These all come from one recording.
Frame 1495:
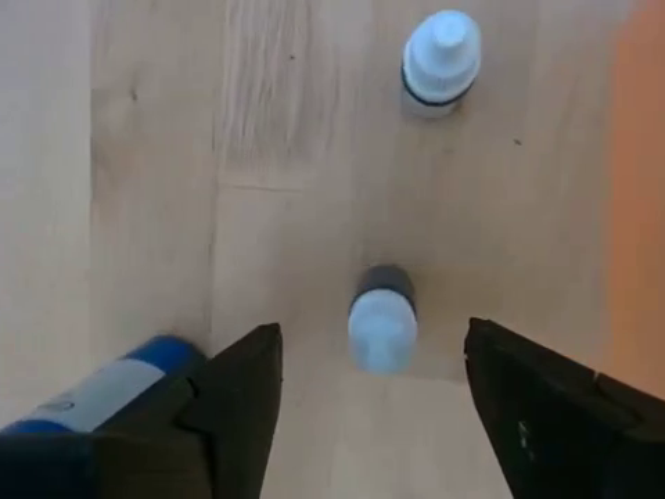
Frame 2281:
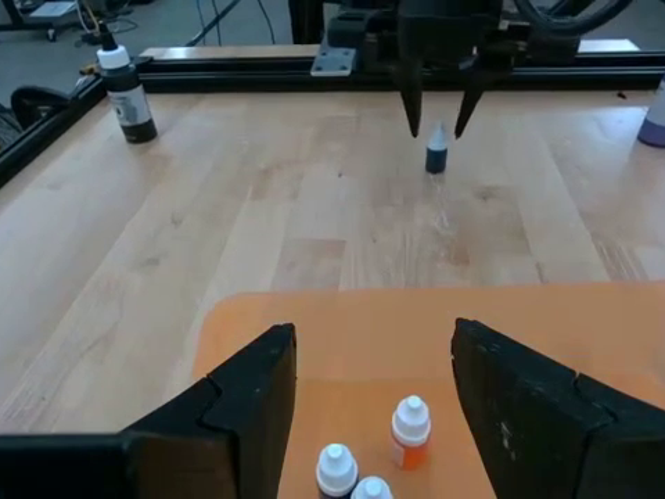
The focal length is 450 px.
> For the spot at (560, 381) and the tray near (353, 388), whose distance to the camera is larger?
the tray near (353, 388)
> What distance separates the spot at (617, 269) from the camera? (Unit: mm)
315 mm
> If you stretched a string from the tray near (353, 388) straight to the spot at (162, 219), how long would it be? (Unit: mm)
230 mm
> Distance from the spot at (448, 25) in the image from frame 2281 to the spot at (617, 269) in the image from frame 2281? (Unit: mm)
203 mm
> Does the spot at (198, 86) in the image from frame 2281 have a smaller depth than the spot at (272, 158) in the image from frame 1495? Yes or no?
no
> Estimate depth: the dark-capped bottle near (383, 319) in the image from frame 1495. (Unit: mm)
107 mm
